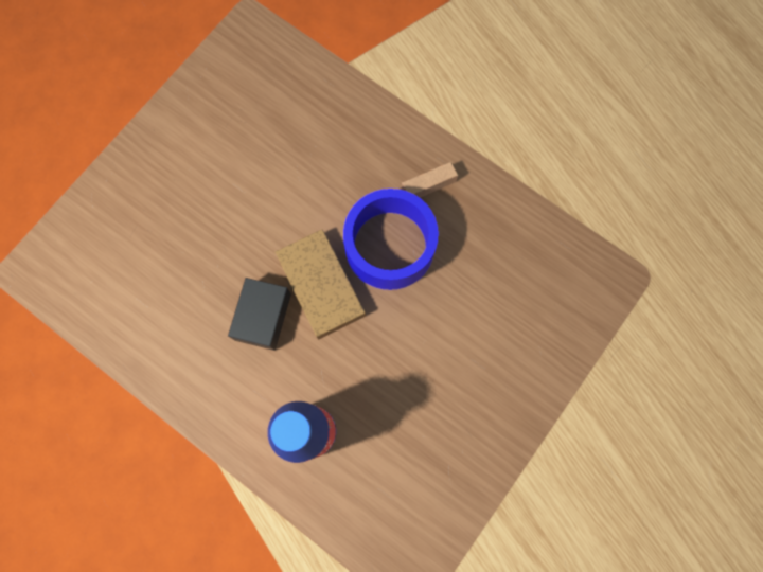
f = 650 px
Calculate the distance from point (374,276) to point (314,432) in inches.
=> 6.9 in
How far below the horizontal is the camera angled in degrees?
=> 77 degrees
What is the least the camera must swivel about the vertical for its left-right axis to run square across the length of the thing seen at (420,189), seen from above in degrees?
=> 66 degrees
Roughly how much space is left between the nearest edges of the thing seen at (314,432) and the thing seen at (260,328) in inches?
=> 2.5 in
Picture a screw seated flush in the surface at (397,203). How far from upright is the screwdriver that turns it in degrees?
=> 90 degrees
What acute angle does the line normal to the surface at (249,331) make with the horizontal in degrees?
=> 90 degrees
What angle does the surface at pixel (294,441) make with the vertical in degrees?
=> 90 degrees
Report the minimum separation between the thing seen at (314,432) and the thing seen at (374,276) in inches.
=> 5.3 in
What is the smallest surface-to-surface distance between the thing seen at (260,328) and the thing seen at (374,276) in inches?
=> 2.7 in
